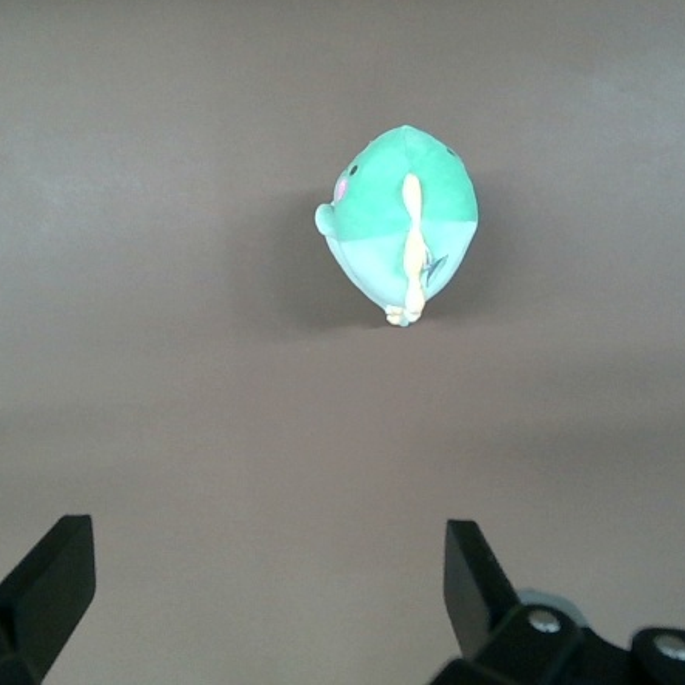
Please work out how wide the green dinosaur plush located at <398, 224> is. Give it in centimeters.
11.5 cm
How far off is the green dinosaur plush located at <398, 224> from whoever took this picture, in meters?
0.401 m
